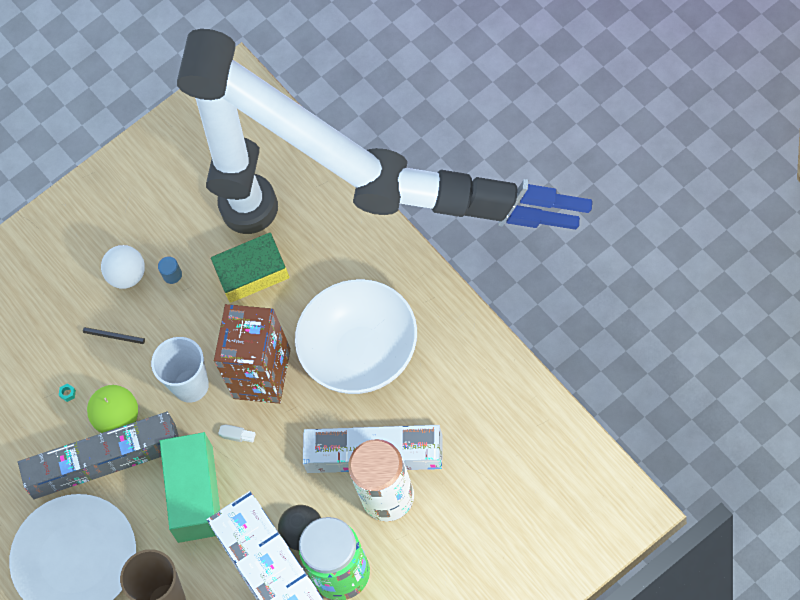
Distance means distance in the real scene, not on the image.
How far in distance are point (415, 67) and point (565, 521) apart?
1.537 meters

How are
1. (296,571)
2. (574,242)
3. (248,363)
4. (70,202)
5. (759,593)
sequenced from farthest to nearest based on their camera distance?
(574,242), (759,593), (70,202), (248,363), (296,571)

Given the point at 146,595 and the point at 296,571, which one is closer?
the point at 296,571

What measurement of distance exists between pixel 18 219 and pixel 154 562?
56.6 centimetres

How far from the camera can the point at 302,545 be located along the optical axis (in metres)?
2.814

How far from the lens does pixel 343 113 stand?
4.251 meters

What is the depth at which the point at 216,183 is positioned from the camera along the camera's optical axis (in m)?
3.010

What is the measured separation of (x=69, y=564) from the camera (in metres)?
2.964

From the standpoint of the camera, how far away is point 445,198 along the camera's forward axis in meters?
2.927

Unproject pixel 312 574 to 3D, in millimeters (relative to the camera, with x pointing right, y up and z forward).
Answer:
(-104, -328, 2825)

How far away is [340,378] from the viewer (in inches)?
118.74

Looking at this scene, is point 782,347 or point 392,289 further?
point 782,347

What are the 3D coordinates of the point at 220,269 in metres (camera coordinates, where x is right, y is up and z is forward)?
(-0.233, 0.040, 3.069)

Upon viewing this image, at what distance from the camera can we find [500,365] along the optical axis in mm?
3005

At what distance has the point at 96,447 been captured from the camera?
9.771 feet

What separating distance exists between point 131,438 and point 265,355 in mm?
211

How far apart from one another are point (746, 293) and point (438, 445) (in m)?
1.219
